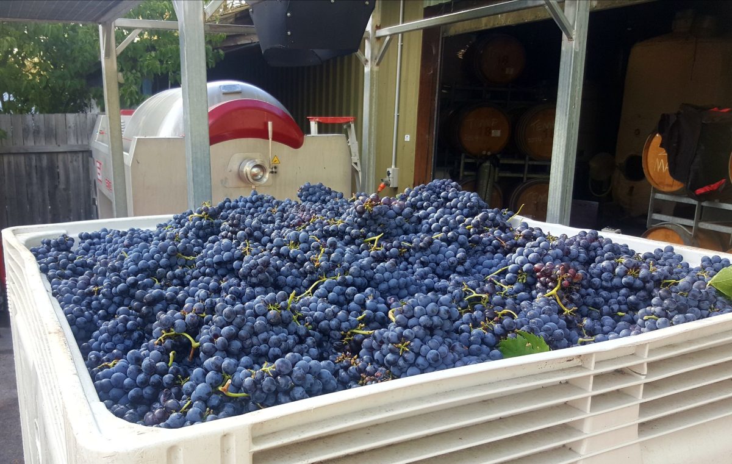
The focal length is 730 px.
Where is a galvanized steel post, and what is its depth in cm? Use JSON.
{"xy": [113, 116], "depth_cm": 440.2}
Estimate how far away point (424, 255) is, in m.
2.44
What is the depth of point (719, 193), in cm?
518.1
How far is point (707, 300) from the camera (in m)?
2.24
